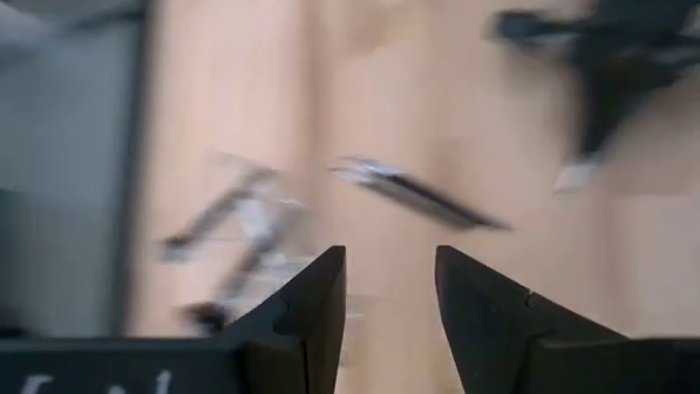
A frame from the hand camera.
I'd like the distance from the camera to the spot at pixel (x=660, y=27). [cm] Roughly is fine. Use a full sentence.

Along the camera's viewing axis, the spot at pixel (x=660, y=27) is 22 centimetres out.

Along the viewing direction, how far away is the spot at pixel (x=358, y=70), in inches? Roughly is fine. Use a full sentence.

From the viewpoint of this photo, the spot at pixel (x=358, y=70) is 15 inches away.

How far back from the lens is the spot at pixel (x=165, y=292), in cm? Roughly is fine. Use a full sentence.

The spot at pixel (x=165, y=292) lies at roughly 46 centimetres from the camera.

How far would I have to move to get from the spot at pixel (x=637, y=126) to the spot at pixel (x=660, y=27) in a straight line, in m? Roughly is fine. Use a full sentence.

The distance separating the spot at pixel (x=637, y=126) and the spot at pixel (x=660, y=27) is roughly 0.08 metres.

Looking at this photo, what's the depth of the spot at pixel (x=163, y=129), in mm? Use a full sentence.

The spot at pixel (x=163, y=129) is at a depth of 502 millimetres.

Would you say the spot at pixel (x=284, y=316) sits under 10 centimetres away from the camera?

Yes.

